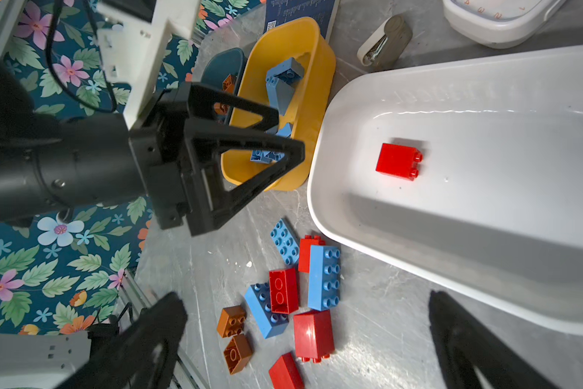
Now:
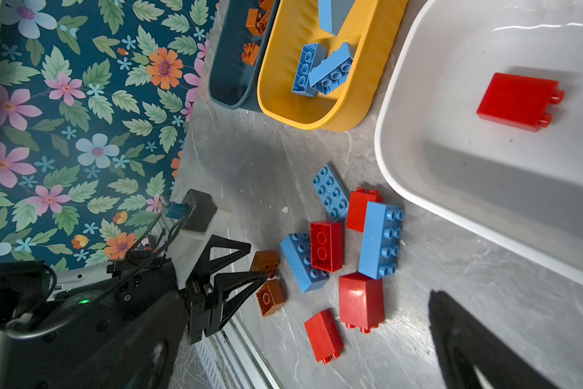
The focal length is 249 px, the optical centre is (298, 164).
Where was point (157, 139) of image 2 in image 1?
[125, 211]
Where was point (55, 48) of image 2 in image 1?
hidden
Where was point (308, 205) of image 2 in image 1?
[269, 257]
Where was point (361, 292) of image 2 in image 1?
[311, 324]
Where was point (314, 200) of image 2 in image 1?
[273, 251]
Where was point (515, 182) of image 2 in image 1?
[406, 218]
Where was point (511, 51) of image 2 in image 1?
[393, 128]
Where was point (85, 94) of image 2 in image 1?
hidden
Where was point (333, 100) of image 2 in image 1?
hidden
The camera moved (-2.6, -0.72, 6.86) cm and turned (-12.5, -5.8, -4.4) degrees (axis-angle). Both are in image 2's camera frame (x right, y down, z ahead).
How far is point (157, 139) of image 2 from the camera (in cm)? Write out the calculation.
In image 1: (125, 211)
Lens distortion: small
With the camera's turn undone = (125, 211) rotated by (12.5, 5.8, 4.4) degrees = (161, 143)
Shift in x = 161 − 157 = 4 px, too small to triangulate
Depth ≈ 77.3 cm
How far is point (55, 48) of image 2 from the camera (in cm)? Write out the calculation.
In image 1: hidden, so can't triangulate
Depth ≈ 58.4 cm
